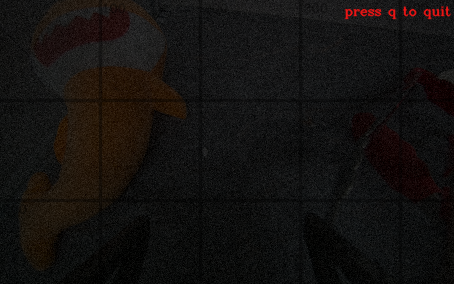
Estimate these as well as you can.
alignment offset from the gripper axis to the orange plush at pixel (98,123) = Left: 96 millimetres and up: 42 millimetres.
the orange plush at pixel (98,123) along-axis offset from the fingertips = 47 millimetres.
